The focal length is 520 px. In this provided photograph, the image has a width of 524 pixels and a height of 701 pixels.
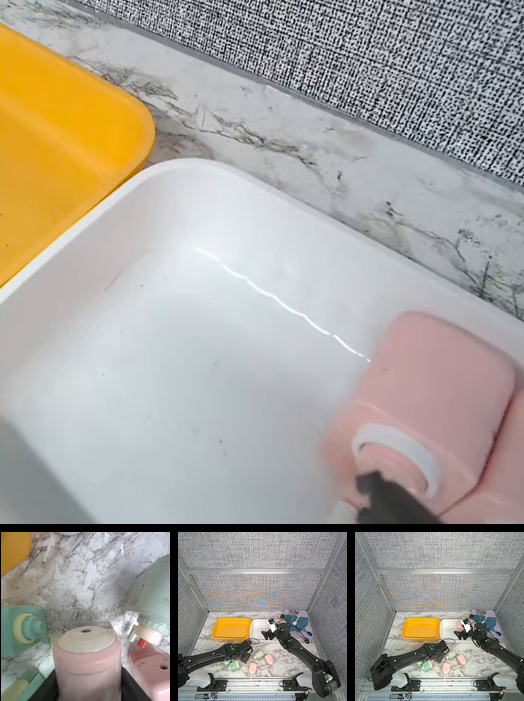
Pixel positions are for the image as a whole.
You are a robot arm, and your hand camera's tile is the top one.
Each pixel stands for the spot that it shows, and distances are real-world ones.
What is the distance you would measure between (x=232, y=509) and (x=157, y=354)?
0.095 metres

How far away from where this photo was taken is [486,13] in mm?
468

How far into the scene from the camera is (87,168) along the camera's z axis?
431 millimetres

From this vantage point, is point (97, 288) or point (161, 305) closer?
point (97, 288)

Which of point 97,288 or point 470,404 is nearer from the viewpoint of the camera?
point 470,404

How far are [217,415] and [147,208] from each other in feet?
0.425

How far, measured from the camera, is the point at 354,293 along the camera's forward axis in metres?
0.347

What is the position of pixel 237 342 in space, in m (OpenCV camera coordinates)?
(-0.020, 0.049, 0.359)

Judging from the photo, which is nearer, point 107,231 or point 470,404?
point 470,404

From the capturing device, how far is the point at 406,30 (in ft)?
1.639

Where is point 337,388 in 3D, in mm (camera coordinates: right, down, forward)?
(40, 71, 353)

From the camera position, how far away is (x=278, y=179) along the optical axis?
0.462m

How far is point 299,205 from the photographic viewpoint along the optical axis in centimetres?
33.6

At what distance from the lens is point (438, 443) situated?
261 millimetres

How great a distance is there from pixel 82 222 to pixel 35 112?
210 mm

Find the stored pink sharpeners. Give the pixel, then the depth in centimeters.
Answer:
(428, 386), 27.2 centimeters

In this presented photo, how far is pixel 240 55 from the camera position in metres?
0.583

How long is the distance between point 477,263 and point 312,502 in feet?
0.702
